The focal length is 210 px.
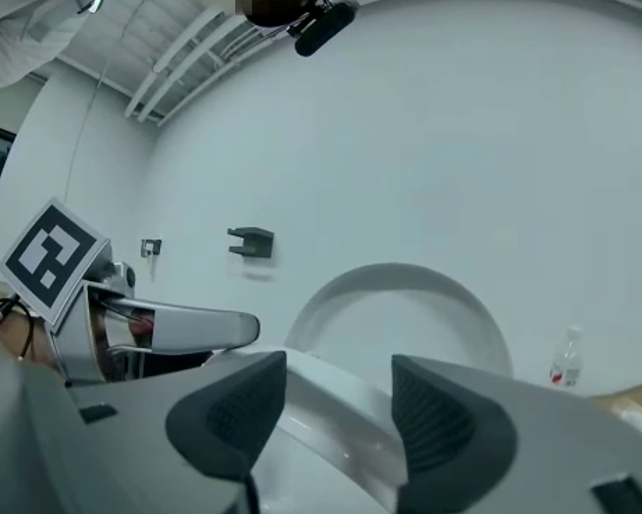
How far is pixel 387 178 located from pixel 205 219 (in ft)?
3.105

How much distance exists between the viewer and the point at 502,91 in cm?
42.6

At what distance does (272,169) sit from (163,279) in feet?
3.473

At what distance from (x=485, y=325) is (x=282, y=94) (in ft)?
4.132

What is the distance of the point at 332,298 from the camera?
350 mm

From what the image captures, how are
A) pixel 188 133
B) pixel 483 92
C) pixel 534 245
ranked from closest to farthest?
1. pixel 534 245
2. pixel 483 92
3. pixel 188 133

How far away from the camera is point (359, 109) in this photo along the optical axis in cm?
68.2

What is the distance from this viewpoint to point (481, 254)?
1.440 ft

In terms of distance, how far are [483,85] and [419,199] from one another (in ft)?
1.652

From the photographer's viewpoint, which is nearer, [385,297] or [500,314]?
[385,297]

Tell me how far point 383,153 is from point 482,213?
35.2 cm

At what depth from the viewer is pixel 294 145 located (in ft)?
2.651

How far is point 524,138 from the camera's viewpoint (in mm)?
393

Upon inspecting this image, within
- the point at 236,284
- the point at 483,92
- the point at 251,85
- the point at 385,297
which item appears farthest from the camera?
the point at 251,85

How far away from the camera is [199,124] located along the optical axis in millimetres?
1394

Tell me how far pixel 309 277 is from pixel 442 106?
0.723m

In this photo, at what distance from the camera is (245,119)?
3.438 ft

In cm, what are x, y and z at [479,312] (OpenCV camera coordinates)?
(19.6, 7.1, 21.5)

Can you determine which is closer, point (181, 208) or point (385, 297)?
point (385, 297)

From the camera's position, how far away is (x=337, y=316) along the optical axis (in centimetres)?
34.3

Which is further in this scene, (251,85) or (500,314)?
(251,85)

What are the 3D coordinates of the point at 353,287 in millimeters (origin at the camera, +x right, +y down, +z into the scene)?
(52, 50, 336)

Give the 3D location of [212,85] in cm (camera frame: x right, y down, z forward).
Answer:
(-102.8, -154.3, 148.9)
